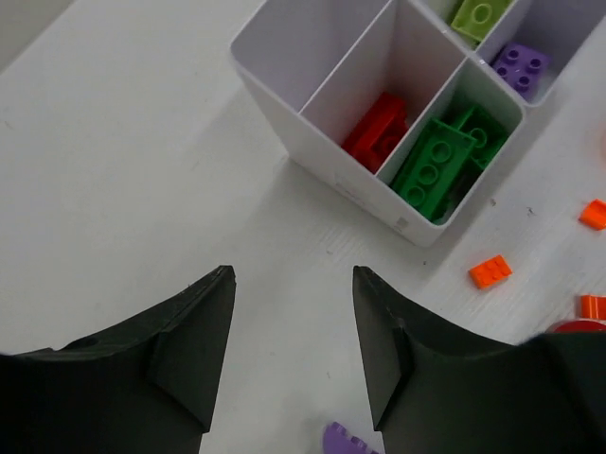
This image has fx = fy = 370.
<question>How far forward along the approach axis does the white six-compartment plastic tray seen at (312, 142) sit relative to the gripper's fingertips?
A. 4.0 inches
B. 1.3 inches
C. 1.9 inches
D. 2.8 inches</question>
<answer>A.</answer>
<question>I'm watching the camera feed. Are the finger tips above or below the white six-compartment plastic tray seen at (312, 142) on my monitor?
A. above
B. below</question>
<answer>B.</answer>
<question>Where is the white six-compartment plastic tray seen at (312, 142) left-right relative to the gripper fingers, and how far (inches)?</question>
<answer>0.4 inches right</answer>
